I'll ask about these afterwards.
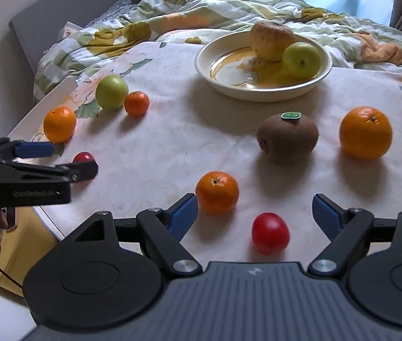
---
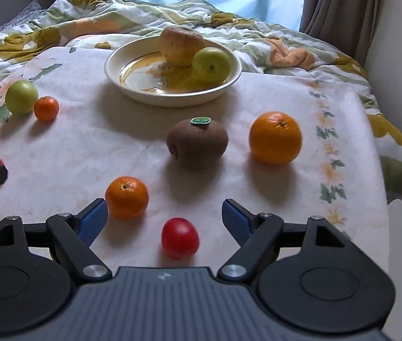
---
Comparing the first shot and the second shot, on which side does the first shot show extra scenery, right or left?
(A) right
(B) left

(B) left

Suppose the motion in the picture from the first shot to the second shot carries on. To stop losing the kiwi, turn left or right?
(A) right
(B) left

(B) left

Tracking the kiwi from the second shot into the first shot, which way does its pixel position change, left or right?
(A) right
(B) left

(A) right

